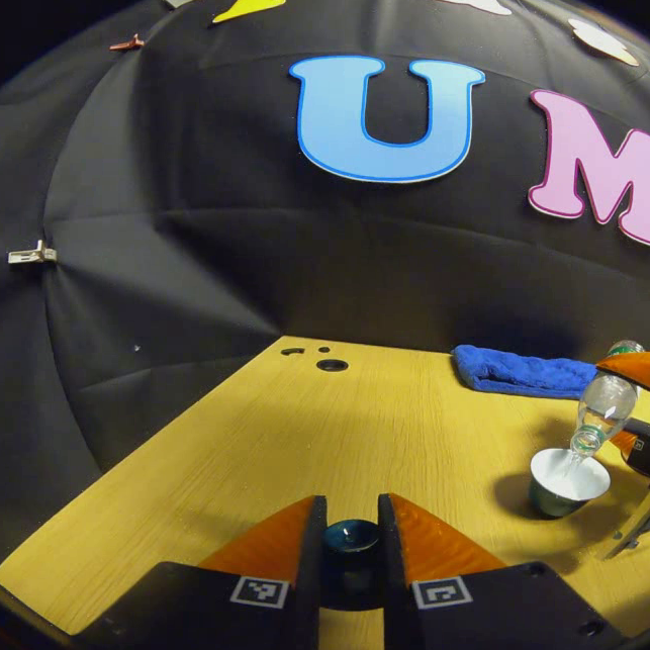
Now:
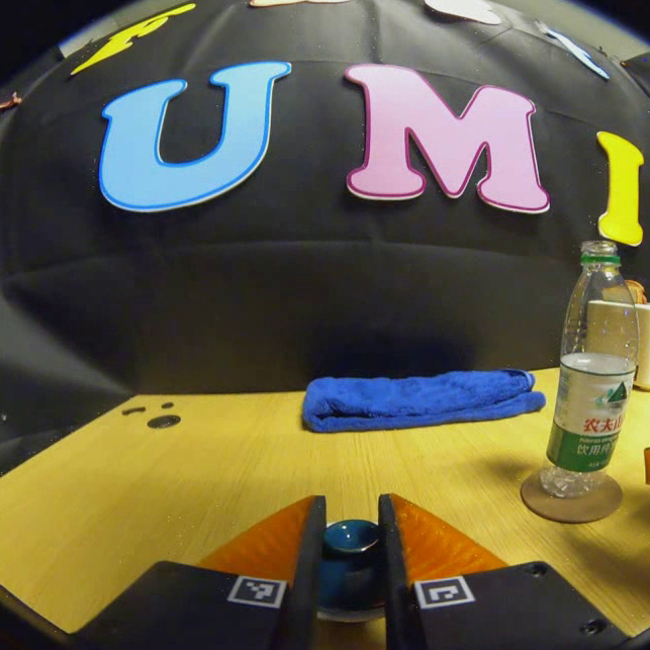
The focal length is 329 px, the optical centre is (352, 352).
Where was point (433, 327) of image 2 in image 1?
[562, 320]
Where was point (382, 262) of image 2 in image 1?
[540, 263]
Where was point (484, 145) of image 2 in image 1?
[630, 183]
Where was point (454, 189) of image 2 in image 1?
[603, 217]
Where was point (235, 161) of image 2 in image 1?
[441, 153]
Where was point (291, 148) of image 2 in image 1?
[484, 152]
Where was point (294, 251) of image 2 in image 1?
[477, 240]
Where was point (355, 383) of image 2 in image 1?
[496, 354]
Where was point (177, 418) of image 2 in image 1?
[343, 362]
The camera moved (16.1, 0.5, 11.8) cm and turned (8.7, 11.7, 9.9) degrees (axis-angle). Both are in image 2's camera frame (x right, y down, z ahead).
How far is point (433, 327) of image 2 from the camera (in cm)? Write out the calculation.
In image 1: (562, 320)
Lens distortion: too large to triangulate
Depth by eye: about 55.1 cm
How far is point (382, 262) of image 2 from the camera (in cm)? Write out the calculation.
In image 1: (540, 263)
Lens distortion: too large to triangulate
Depth by eye: about 49.1 cm
